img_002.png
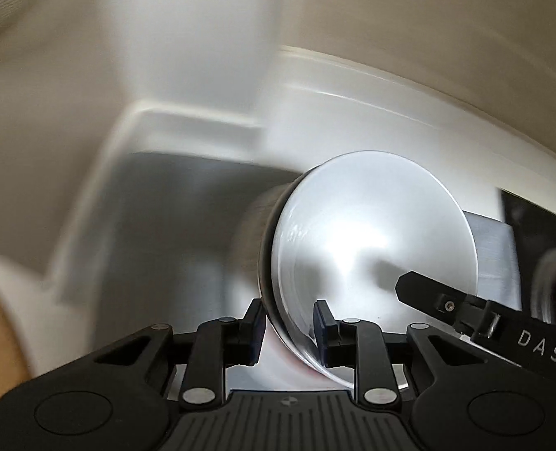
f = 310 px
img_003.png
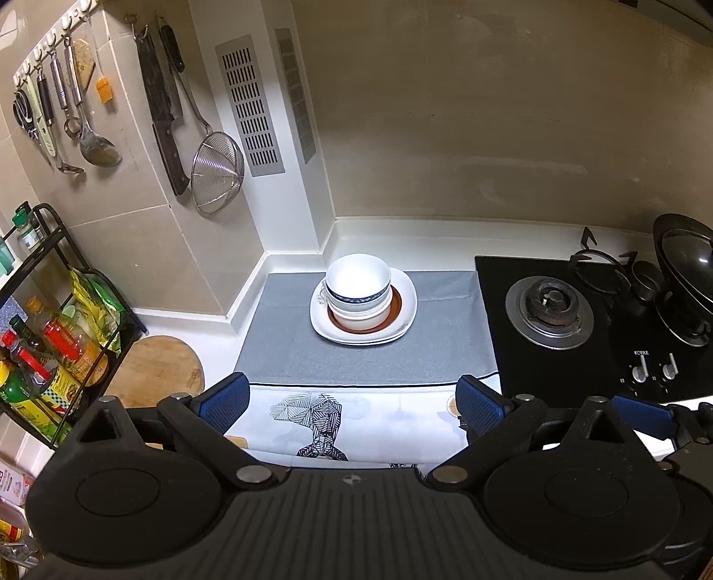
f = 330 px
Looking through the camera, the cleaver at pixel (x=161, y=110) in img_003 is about 39.7 cm away.
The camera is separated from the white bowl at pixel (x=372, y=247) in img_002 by 19.1 cm.
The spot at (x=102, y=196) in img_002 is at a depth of 29.1 cm.
